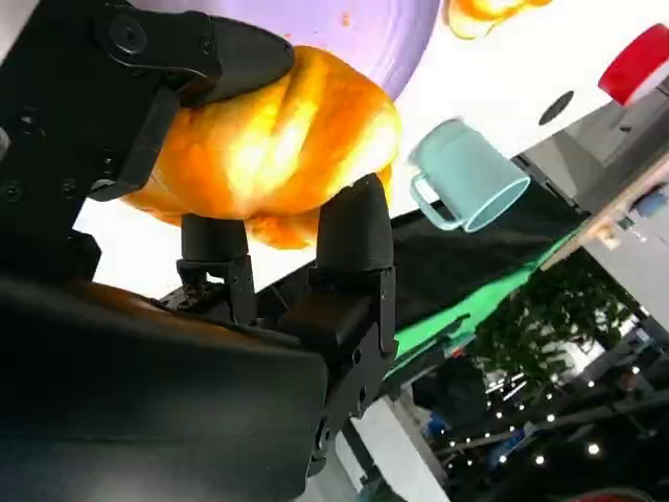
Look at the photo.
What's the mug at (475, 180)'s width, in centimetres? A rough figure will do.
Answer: 11 centimetres
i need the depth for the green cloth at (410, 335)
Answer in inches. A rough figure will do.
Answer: 32 inches
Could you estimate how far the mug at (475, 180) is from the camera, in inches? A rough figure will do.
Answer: 15 inches
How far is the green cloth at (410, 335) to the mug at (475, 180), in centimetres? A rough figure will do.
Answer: 49 centimetres
